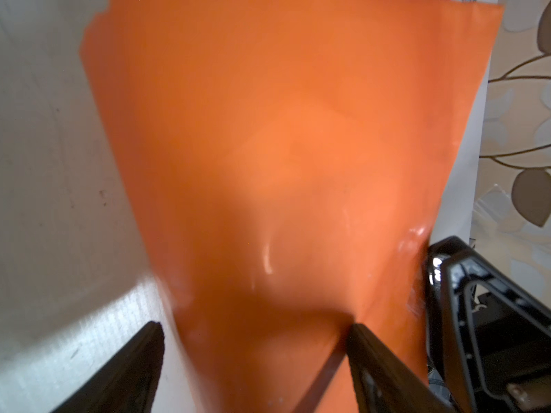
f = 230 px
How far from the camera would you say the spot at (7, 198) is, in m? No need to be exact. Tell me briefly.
The camera is separated from the spot at (7, 198) by 0.08 m.
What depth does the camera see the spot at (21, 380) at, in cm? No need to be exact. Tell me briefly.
The estimated depth of the spot at (21, 380) from the camera is 9 cm.
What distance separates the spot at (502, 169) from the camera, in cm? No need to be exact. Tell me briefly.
The spot at (502, 169) appears at a camera distance of 53 cm.
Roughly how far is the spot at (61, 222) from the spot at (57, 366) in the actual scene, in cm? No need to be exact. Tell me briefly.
The distance from the spot at (61, 222) to the spot at (57, 366) is 6 cm.
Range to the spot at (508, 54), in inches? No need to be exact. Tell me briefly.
The spot at (508, 54) sits 19 in from the camera.
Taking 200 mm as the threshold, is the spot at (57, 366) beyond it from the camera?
No
